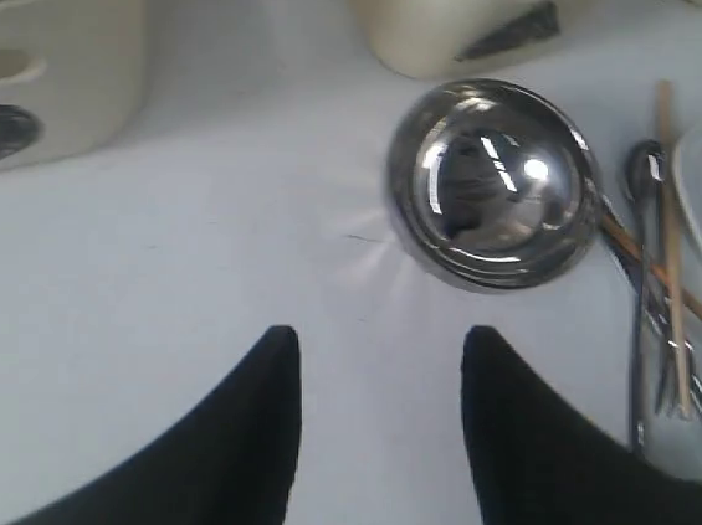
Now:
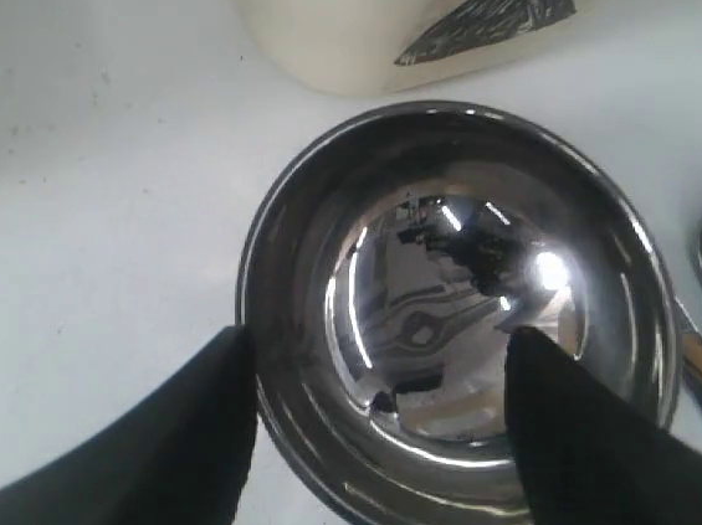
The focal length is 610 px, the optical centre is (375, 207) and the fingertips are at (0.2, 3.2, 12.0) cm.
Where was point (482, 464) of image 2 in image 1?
[500, 260]
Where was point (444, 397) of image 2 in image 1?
[481, 231]
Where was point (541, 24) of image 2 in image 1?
[539, 39]
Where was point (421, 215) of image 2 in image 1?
[471, 141]
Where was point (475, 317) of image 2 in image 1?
[496, 193]
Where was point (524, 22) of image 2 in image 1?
[530, 38]
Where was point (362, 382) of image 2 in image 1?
[439, 222]
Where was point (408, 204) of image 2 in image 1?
[465, 134]
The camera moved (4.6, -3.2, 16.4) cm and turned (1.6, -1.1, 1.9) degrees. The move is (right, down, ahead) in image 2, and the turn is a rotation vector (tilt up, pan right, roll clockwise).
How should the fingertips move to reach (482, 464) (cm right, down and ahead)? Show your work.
In image 1: (500, 260)
Lens distortion: small
With the camera's turn undone = (500, 260) rotated by (-1.6, 1.1, -1.9) degrees = (515, 273)
Disparity in y = 273 - 464 = -191 px
Pixels from centre = 273 - 207 = 66 px
Depth = (focal length × move down - pixels from centre × move ahead) / disparity = (610 × (-3.2) - 66 × 16.4) / (-191) = (-1952 - 1082.4) / (-191) = -3034.4 / (-191) = 15.9 cm
Right of the camera = (x - centre x) × depth / focal length = (482 - 375) × 15.9 / 610 = 2.8 cm
Down from the camera = (y - centre y) × depth / focal length = (464 - 207) × 15.9 / 610 = 6.7 cm
From the fingertips = (right, down, depth) - fingertips = (2.8, 6.7, 15.9) - (0.2, 3.2, 12.0) = (2.6, 3.5, 3.9) cm
If I closed now, would that point be between the fingertips? no
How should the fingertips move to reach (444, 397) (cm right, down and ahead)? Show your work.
In image 1: (481, 231)
Lens distortion: small
With the camera's turn undone = (481, 231) rotated by (-1.6, 1.1, -1.9) degrees = (494, 244)
Disparity in y = 244 - 397 = -153 px
Pixels from centre = 244 - 207 = 37 px
Depth = (focal length × move down - pixels from centre × move ahead) / disparity = (610 × (-3.2) - 37 × 16.4) / (-153) = (-1952 - 606.8) / (-153) = -2558.8 / (-153) = 16.7 cm
Right of the camera = (x - centre x) × depth / focal length = (444 - 375) × 16.7 / 610 = 1.9 cm
Down from the camera = (y - centre y) × depth / focal length = (397 - 207) × 16.7 / 610 = 5.2 cm
From the fingertips = (right, down, depth) - fingertips = (1.9, 5.2, 16.7) - (0.2, 3.2, 12.0) = (1.7, 2.0, 4.7) cm
If I closed now, would that point be between the fingertips? no
